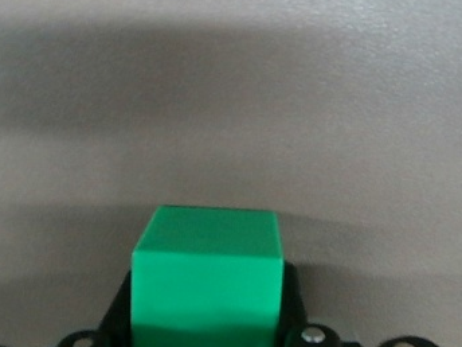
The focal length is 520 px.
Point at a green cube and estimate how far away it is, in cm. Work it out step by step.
Location: (207, 316)
Opposite edges: (130, 296), (279, 304)
Span in pixels = √((279 - 130)² + (304 - 296)²) = 149 px
Actual span ≈ 3.5 cm
Depth = focal length × actual span / span in pixels = 520 × 3.5 / 149 = 12.2 cm
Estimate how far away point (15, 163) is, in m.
0.15
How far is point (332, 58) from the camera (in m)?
0.15
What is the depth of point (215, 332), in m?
0.12
